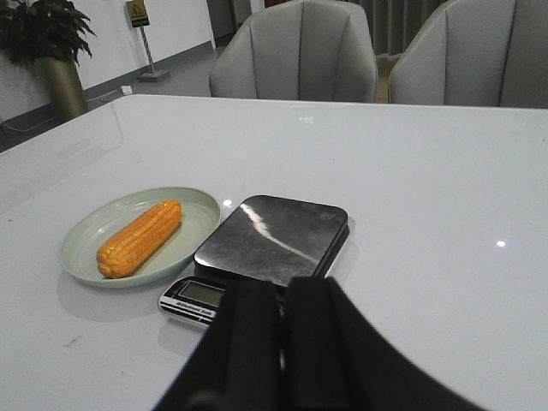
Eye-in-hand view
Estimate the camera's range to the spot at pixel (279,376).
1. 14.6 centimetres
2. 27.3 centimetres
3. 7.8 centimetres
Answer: 3
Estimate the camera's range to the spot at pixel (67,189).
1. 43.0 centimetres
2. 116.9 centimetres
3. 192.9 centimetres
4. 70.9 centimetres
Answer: 4
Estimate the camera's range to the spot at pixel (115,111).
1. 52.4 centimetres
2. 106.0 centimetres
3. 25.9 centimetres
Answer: 2
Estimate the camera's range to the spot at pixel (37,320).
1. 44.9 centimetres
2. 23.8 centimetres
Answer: 1
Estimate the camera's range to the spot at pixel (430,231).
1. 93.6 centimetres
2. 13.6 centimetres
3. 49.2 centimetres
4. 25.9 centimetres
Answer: 3
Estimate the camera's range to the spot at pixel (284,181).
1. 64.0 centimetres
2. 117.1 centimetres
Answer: 1
